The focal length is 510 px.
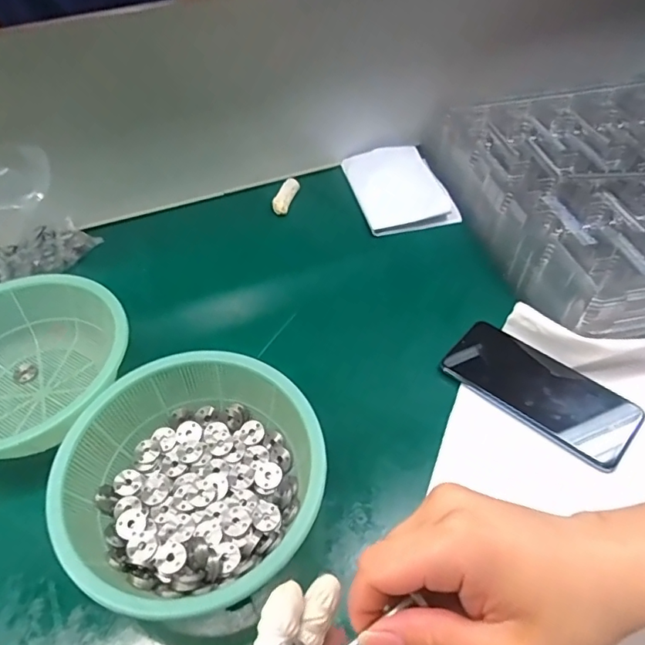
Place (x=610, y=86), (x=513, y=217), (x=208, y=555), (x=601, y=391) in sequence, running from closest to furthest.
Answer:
(x=208, y=555)
(x=601, y=391)
(x=513, y=217)
(x=610, y=86)

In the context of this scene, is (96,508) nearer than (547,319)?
Yes

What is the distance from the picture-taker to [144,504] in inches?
14.97

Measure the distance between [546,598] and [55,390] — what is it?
1.398 ft

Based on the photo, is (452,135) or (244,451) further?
(452,135)

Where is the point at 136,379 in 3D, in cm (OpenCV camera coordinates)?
(-14.9, 4.6, 39.9)

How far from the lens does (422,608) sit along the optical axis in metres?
0.226

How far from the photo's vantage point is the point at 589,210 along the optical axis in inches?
21.39

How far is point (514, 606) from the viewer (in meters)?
0.211

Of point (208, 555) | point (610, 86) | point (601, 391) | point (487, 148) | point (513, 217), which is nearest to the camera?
point (208, 555)

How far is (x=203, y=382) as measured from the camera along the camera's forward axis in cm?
41.8

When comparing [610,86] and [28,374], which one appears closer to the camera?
[28,374]

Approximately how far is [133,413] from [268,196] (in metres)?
0.345

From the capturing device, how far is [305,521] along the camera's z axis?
33.1 centimetres

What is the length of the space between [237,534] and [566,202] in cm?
46.4

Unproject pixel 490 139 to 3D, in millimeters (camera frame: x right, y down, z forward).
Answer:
(207, -227, 647)

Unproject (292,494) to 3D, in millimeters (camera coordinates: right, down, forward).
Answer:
(-23, 130, 380)

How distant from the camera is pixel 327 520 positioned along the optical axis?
0.376 metres

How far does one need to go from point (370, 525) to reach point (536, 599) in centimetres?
17.9

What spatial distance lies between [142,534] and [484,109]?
2.077ft

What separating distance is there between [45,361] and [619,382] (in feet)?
1.728

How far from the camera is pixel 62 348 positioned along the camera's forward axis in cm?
49.1

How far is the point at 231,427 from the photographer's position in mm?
424
